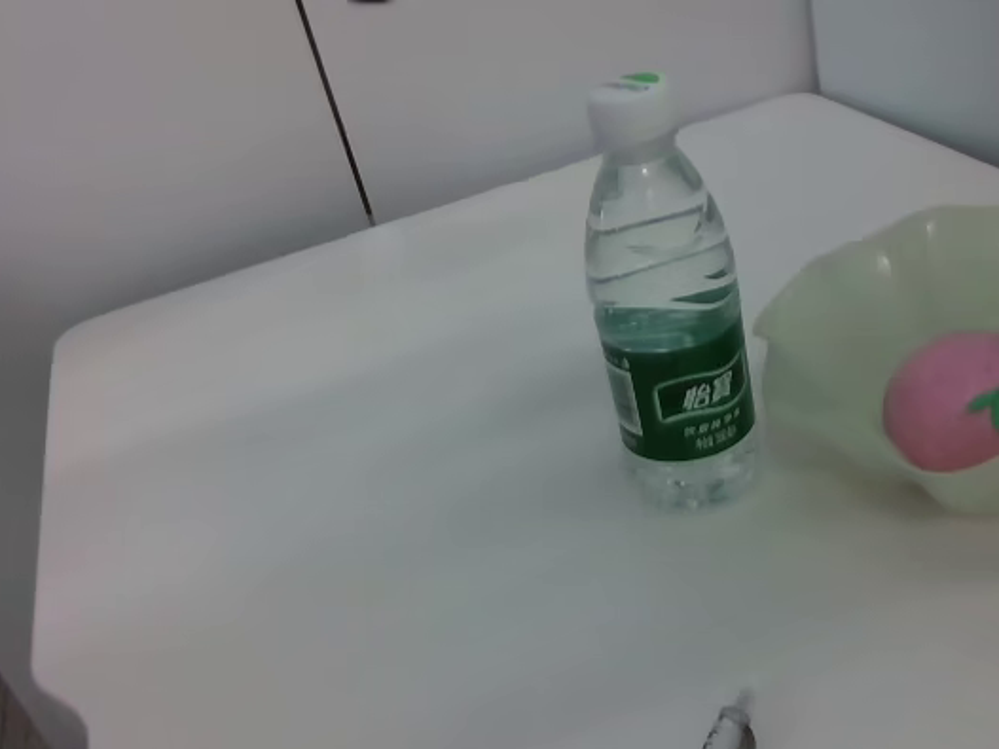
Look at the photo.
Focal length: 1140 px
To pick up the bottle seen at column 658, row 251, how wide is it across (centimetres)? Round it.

about 6 centimetres

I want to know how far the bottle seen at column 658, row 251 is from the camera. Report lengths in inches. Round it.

about 17 inches

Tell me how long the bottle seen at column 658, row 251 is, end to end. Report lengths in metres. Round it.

about 0.18 metres

